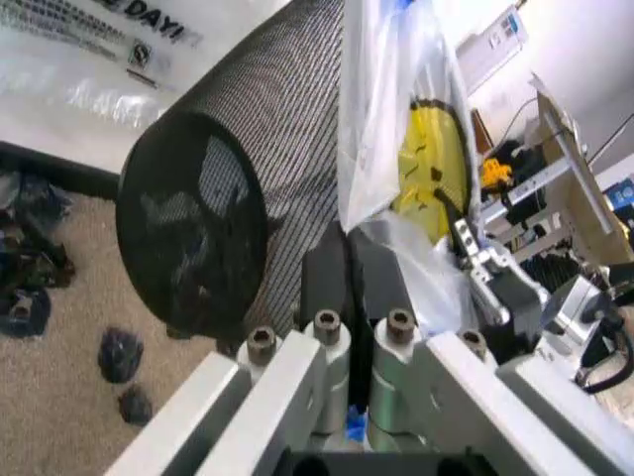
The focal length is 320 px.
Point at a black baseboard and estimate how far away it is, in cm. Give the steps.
Location: (69, 176)
Edge pixels: (53, 184), (61, 159)
Span in the image = sqrt((61 - 53)^2 + (184 - 159)^2) = 26 px
Real span ≈ 3.6 cm
Distance from the camera = focal length * real span / span in the image = 320 * 3.6 / 26 = 44.3 cm
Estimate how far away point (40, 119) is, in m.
0.404
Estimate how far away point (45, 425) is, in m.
0.382
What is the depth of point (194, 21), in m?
0.340
